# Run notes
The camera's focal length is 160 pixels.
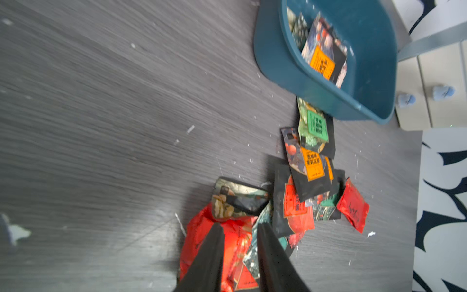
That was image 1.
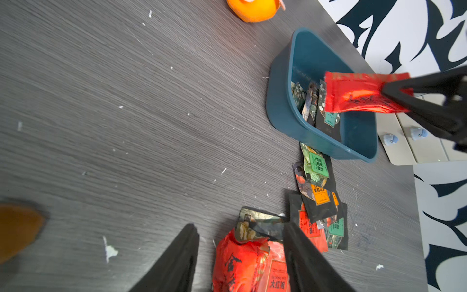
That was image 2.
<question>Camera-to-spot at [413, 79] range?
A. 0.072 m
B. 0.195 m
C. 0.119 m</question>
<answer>B</answer>
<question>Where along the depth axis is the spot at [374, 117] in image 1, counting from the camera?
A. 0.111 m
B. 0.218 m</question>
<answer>B</answer>
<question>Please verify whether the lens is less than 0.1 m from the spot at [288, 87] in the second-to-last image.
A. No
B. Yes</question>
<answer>A</answer>
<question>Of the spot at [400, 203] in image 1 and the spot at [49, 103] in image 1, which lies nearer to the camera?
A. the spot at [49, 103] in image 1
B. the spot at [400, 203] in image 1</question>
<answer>A</answer>
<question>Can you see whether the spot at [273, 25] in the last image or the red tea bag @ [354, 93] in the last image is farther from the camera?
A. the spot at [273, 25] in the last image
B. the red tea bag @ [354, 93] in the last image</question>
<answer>A</answer>
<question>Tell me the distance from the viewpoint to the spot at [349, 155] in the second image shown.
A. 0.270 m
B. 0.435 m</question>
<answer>A</answer>
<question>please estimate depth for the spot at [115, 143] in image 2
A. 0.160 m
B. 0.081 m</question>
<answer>A</answer>
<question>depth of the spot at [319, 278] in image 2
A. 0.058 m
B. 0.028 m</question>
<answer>A</answer>
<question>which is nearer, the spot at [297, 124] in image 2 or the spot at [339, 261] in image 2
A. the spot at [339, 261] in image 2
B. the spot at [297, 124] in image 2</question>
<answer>B</answer>
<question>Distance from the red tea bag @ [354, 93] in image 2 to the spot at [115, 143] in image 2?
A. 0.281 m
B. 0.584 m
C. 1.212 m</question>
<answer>A</answer>
